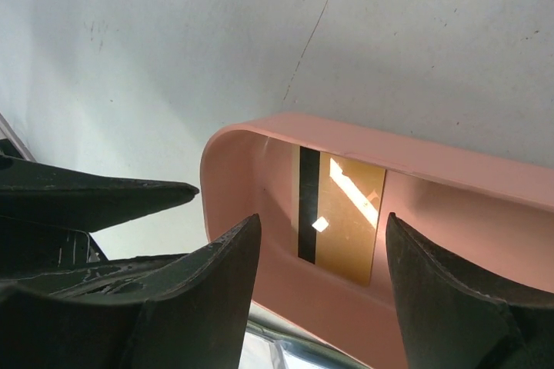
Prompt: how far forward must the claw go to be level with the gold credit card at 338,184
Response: Close to 1.1 inches.

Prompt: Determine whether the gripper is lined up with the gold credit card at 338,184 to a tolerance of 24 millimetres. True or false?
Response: True

